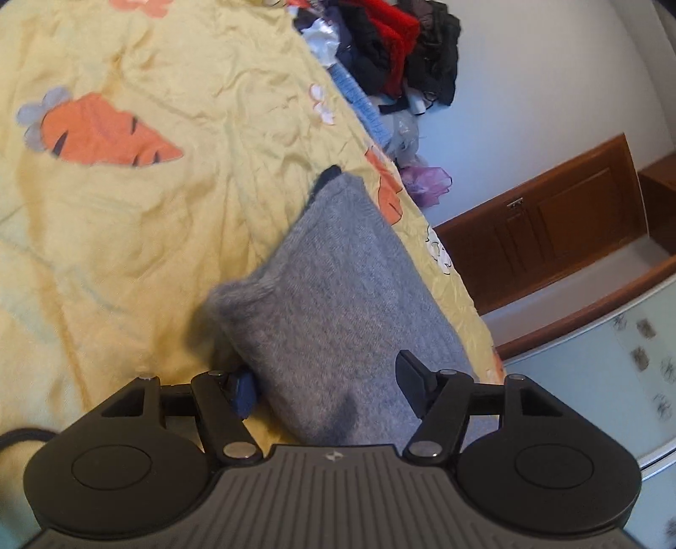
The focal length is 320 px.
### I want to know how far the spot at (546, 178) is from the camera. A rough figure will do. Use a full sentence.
Looking through the camera, the spot at (546, 178) is about 1.83 m away.

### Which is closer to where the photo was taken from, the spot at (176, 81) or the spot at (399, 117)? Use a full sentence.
The nearer to the camera, of the spot at (176, 81) and the spot at (399, 117), is the spot at (176, 81).

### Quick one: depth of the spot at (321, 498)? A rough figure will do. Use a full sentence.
From the lens, the spot at (321, 498) is about 0.05 m away.

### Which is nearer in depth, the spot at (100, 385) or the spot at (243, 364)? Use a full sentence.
Checking the spot at (100, 385) against the spot at (243, 364), the one with less depth is the spot at (100, 385).

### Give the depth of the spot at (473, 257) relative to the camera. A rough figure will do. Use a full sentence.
The camera sees the spot at (473, 257) at a depth of 2.31 m.

